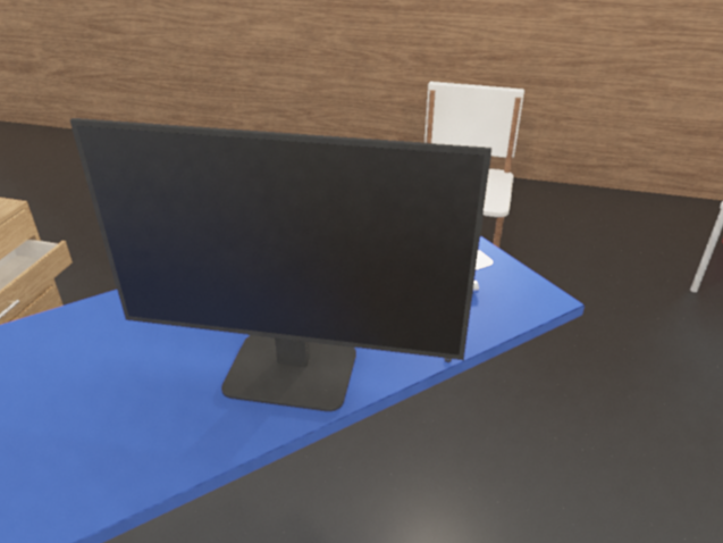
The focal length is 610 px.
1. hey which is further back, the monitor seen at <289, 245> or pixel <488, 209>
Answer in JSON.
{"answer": "pixel <488, 209>"}
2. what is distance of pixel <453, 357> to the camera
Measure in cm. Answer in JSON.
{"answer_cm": 102.3}
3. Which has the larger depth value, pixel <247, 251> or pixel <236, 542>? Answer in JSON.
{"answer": "pixel <236, 542>"}
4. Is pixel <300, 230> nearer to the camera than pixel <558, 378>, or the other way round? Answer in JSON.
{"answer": "pixel <300, 230>"}
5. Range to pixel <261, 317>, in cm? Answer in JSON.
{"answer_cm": 104.7}
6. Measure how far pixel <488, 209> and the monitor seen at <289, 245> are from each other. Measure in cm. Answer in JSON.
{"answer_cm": 177.4}
